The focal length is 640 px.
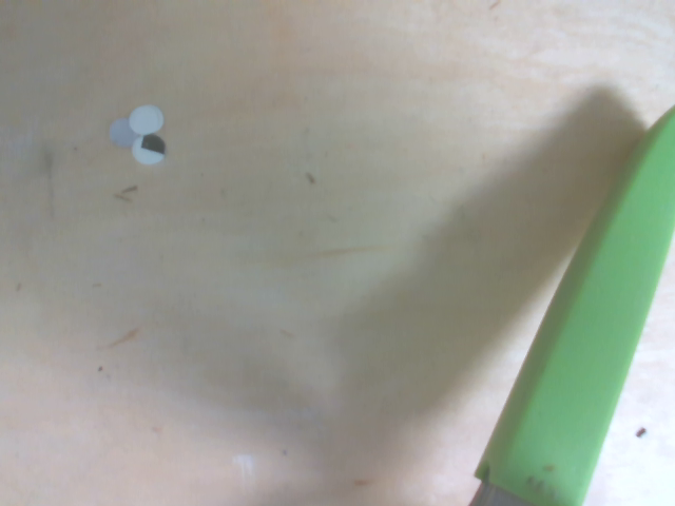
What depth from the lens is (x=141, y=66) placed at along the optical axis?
0.588ft

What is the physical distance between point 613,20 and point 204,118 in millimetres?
119

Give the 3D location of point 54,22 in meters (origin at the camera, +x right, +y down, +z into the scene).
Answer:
(-0.078, -0.062, 0.178)

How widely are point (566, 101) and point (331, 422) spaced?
11.5 cm

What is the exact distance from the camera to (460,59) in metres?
0.182

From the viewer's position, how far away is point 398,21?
7.12 inches

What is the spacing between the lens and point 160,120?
180 mm

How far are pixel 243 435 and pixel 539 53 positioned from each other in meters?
0.139

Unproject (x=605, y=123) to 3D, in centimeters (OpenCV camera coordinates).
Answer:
(7.6, -3.5, 18.5)

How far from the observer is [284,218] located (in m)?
0.183

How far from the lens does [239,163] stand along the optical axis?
0.596ft

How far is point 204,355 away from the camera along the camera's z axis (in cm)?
18.5

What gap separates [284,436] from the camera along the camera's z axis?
0.613 feet

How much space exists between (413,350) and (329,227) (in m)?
0.044
